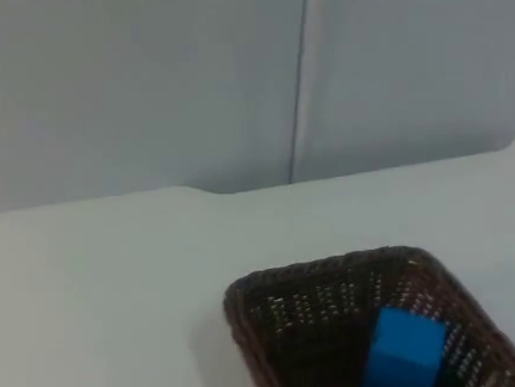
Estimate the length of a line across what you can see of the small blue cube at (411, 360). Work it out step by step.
Real size ≈ 4.8 cm
Edges: (371, 349), (438, 369)
Size in the image = sqrt((438 - 371)^2 + (369 - 349)^2) = 70 px
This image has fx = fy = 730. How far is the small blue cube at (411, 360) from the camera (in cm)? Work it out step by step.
Depth = focal length * real size / size in the image = 730 * 4.8 / 70 = 50.1 cm
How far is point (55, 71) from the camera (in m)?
0.657
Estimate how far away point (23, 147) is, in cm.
70.1
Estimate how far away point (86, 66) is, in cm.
66.2
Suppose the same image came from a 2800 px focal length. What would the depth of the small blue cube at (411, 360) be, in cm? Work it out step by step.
Depth = focal length * real size / size in the image = 2800 * 4.8 / 70 = 192.0 cm
